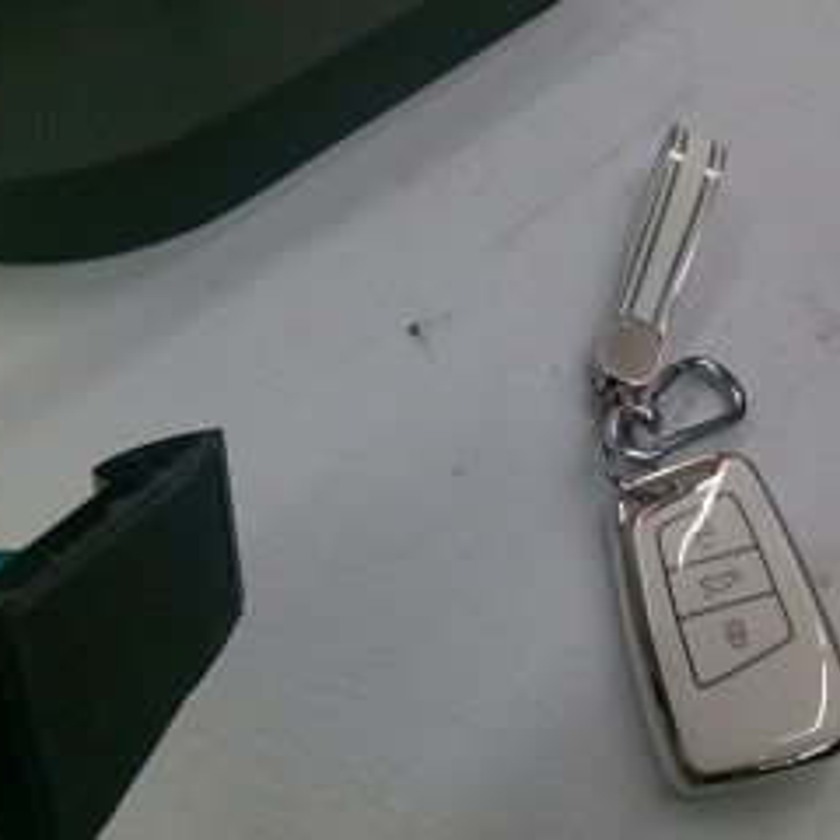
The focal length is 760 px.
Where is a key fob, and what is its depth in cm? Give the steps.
Pixel: (740, 673)
Opposite edges: (670, 467), (772, 772)
Size in pixels = √((772 - 670)² + (772 - 467)²) = 322 px
Physical size ≈ 6.6 cm
Distance from the camera = focal length × physical size / size in pixels = 760 × 6.6 / 322 = 15.6 cm
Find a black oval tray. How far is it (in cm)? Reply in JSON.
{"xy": [33, 131], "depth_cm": 23.4}
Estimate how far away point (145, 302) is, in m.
0.206
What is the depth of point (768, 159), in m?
0.254
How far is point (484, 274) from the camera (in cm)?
22.0
